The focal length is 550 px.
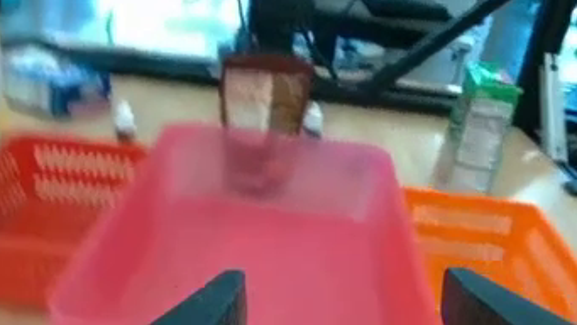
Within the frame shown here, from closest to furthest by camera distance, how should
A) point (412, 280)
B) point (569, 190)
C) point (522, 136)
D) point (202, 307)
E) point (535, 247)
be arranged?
point (202, 307) → point (412, 280) → point (535, 247) → point (569, 190) → point (522, 136)

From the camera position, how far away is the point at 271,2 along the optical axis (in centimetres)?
70.7

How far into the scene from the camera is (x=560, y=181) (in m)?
0.617

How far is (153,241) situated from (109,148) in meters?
0.084

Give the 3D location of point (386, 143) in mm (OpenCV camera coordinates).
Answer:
(118, -23, 662)

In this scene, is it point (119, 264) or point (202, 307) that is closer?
point (202, 307)

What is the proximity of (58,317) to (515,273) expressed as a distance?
330 mm

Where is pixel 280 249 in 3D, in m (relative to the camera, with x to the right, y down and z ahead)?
(-0.007, 0.069, 0.428)

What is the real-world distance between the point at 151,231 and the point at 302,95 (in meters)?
0.175

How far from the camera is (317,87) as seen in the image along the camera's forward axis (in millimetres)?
767

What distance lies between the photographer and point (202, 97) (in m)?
0.729

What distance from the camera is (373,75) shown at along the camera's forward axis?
0.762m

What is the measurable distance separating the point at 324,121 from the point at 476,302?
0.623 m

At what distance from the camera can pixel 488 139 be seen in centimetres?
50.2

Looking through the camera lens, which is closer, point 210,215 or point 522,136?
point 210,215

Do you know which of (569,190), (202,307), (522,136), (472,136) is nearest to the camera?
(202,307)

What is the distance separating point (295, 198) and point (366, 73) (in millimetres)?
359

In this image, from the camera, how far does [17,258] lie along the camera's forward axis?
1.010 feet

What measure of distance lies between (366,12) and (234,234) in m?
0.769

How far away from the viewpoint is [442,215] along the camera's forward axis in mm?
422

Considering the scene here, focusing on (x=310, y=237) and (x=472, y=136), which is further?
(x=472, y=136)

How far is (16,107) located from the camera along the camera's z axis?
0.625 meters

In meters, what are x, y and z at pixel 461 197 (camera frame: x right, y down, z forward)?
(0.132, 0.027, 0.417)
